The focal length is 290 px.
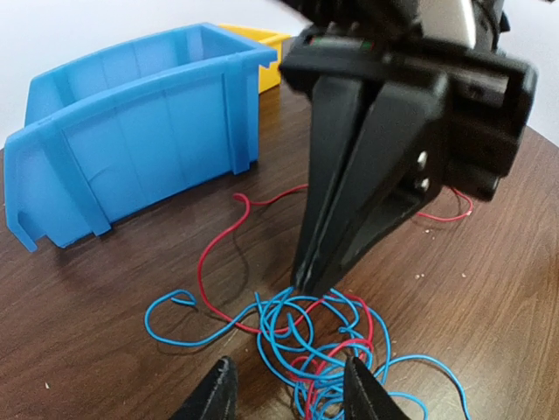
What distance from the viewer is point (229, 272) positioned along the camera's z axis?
20.3cm

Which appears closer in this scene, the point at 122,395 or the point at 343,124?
the point at 343,124

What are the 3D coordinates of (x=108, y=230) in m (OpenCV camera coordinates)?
(-0.153, 0.010, 0.220)

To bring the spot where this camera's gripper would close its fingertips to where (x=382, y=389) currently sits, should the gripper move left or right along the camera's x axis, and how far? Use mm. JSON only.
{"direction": "right", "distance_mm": 25}

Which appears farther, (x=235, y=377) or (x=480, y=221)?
(x=480, y=221)

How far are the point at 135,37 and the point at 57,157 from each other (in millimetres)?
398

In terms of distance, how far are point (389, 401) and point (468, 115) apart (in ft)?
0.30

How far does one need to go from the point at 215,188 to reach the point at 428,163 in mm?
199

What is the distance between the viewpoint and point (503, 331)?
171mm

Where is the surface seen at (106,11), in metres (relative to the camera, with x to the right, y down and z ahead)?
(-0.299, -0.343, 0.341)

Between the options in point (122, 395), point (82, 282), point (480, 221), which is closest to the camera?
point (122, 395)

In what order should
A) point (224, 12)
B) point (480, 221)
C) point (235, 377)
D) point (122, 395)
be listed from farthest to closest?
point (224, 12), point (480, 221), point (122, 395), point (235, 377)

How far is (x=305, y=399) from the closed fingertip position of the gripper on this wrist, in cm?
7.4

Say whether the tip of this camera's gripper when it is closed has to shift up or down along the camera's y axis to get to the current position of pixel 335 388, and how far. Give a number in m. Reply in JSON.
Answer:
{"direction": "down", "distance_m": 0.045}

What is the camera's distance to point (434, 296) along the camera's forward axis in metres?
0.19

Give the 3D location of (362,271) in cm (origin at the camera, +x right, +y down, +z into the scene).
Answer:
(5.5, 3.8, 20.7)

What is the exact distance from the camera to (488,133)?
0.268 ft

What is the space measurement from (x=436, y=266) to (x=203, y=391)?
0.658ft

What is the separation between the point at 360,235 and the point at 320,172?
1.15 inches

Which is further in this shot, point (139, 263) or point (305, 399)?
point (139, 263)

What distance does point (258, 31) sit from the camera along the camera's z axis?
1.193 ft

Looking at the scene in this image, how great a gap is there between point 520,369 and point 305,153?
0.28 m

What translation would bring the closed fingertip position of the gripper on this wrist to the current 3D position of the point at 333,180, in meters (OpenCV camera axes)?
(0.014, -0.066, 0.004)

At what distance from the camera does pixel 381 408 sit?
60mm

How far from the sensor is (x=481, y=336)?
0.560 ft

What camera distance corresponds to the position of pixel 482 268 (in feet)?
0.69

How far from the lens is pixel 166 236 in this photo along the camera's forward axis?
0.22 metres
